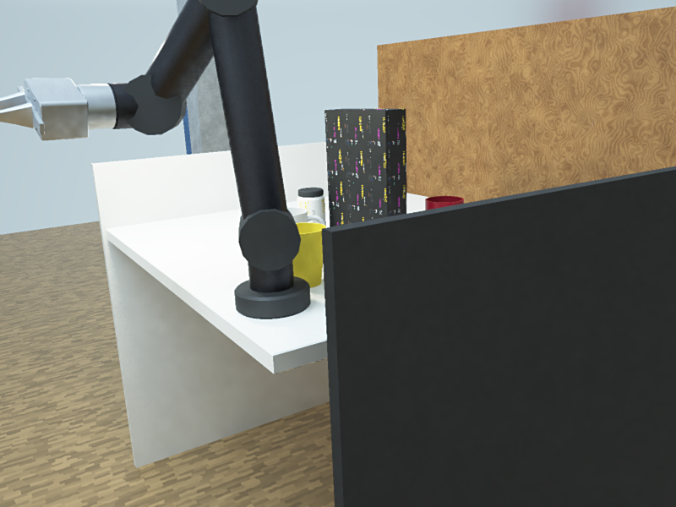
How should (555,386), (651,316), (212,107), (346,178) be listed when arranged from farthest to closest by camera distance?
(212,107) → (346,178) → (651,316) → (555,386)

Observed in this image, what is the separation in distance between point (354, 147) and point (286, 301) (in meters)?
0.50

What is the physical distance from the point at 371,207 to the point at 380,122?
17.9 cm

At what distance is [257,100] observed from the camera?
2.835ft

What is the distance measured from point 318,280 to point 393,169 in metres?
0.33

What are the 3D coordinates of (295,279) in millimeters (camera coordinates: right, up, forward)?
(-69, -42, 996)

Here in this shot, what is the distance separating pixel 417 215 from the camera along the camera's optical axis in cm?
65.9

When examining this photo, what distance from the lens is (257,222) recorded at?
2.919 ft

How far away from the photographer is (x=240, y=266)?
3.960ft

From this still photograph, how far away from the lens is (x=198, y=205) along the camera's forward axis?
5.643 ft

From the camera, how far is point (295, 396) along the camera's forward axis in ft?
6.66

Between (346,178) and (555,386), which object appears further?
(346,178)

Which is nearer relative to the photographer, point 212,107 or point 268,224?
point 268,224

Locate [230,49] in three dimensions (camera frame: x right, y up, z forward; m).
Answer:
(-0.147, 0.279, 0.840)

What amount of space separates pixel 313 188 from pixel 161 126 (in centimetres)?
51.5

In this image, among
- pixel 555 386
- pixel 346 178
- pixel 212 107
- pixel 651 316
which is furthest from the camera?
pixel 212 107

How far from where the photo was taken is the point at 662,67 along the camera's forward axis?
1199mm

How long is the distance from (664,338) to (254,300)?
0.65 m

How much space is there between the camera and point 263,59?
86.9 centimetres

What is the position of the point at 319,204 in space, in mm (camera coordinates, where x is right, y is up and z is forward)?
(-41, 112, 1391)

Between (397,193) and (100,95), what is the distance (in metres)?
0.61

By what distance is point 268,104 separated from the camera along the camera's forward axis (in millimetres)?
881
